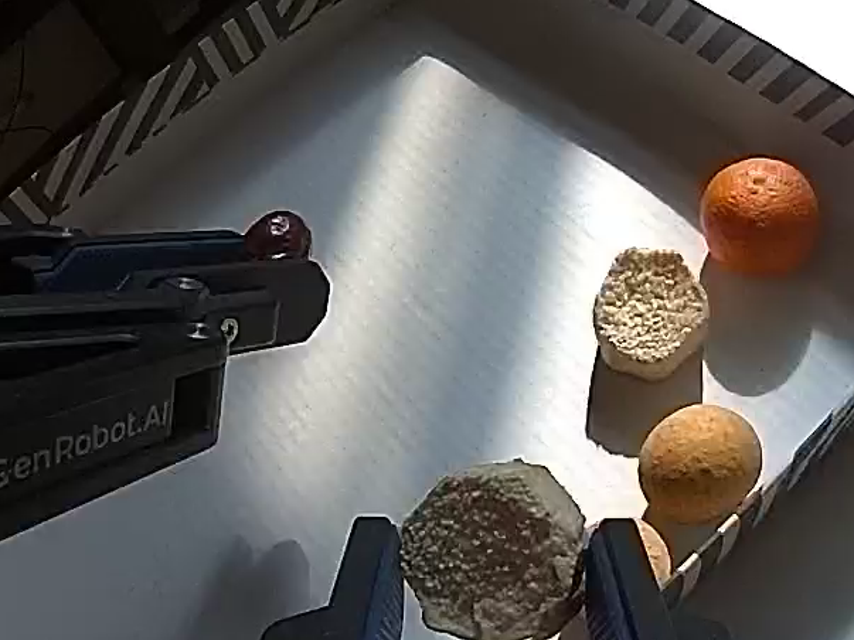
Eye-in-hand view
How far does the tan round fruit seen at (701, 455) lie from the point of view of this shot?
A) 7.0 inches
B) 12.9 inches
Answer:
A
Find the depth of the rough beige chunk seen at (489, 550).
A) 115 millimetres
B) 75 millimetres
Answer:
A
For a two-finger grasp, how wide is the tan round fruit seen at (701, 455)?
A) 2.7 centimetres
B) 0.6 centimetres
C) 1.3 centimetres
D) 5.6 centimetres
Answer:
A
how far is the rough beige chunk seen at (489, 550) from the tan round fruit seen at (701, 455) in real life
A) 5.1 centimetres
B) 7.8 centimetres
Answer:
B
